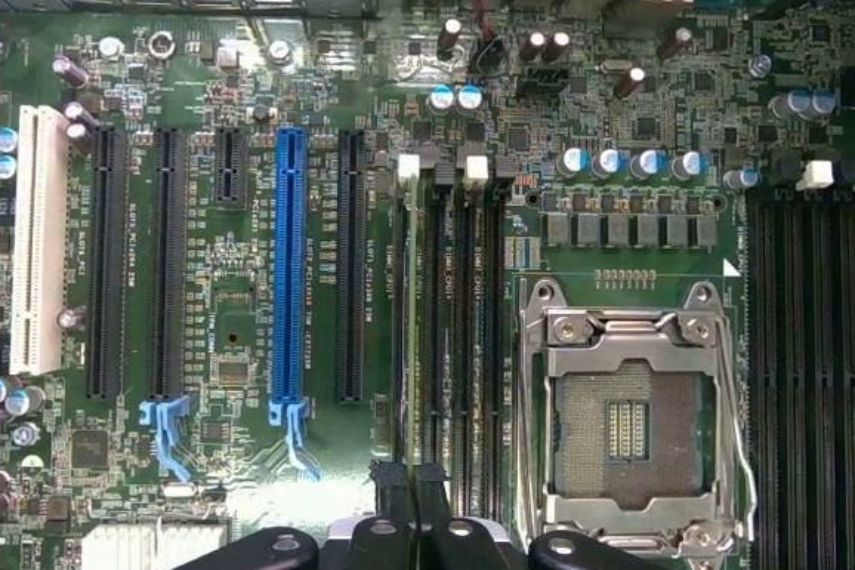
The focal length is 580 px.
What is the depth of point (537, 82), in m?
0.199
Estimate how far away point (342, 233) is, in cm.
20.0
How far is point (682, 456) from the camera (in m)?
0.200
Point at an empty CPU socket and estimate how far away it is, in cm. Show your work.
Pixel: (630, 422)
Edges: (627, 361), (627, 508)
Size in the image = 508 - 361 = 147 px
Real size ~ 5.0 cm
Depth = focal length * real size / size in the image = 580 * 5.0 / 147 = 19.7 cm
